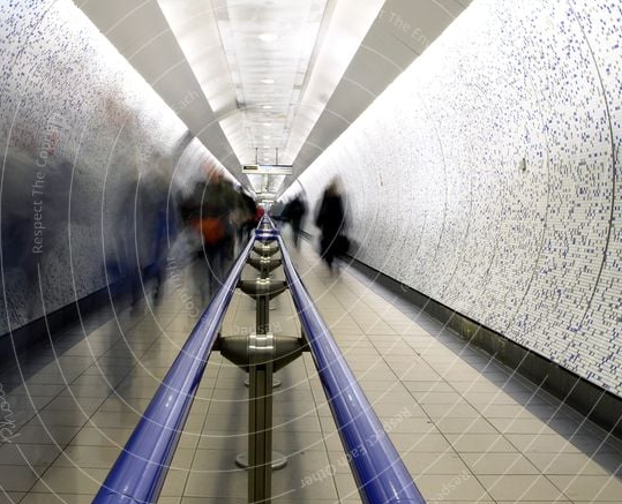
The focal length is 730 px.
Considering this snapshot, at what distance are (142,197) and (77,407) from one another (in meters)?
4.51

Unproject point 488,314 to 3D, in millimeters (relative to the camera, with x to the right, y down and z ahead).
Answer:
(1430, 502, 5955)

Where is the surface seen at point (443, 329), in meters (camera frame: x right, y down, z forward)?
(1.31, 0.76, 7.29)

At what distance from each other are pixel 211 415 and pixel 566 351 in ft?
6.85

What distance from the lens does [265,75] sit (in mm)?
8757

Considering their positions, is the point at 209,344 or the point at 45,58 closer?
the point at 209,344

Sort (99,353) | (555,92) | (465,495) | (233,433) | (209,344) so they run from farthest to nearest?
(99,353)
(555,92)
(233,433)
(465,495)
(209,344)

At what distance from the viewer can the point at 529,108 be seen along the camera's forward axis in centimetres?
484

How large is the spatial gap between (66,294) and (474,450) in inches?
136

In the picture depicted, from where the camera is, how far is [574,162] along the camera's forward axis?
4.25 m

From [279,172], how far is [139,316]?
1774 cm

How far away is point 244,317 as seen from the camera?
22.5ft

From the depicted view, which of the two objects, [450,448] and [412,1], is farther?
[412,1]

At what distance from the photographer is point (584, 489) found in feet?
9.51

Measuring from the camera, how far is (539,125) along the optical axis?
4.73 m

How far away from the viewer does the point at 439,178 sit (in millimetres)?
8083

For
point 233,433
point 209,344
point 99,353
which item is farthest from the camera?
point 99,353

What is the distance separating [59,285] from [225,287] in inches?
114

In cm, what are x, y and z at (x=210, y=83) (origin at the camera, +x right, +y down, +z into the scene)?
(-118, -199, 850)

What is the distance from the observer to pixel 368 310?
8.72 metres

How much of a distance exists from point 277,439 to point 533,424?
138 cm

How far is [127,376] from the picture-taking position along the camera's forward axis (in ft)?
16.5

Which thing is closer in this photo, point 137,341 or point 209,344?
point 209,344
